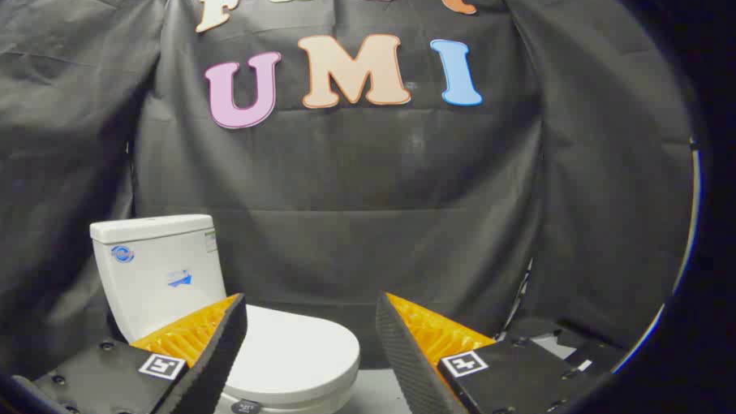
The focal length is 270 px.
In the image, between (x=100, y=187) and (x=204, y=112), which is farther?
(x=204, y=112)

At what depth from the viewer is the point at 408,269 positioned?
0.861 m

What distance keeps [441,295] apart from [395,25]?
3.621ft

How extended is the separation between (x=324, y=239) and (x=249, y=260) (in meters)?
0.271

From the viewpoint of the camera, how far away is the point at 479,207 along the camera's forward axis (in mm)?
868

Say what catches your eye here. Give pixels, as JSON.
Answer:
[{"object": "white toilet", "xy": [246, 332]}, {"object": "lid", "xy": [294, 360]}]

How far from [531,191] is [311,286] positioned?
2.928ft

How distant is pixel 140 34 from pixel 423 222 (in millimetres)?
1432

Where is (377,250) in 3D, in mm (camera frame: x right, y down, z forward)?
(34, 160, 848)

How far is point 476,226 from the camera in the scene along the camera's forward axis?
869 millimetres

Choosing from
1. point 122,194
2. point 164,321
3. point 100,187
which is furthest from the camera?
point 122,194

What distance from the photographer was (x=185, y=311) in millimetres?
482

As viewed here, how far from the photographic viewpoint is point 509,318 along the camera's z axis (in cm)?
93.2

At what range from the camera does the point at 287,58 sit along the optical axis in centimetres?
72.1

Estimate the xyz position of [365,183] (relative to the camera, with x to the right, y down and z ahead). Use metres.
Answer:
(-0.006, -0.082, 0.823)

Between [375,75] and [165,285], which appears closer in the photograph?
[165,285]

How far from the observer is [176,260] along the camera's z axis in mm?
493

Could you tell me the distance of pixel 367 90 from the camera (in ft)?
2.504
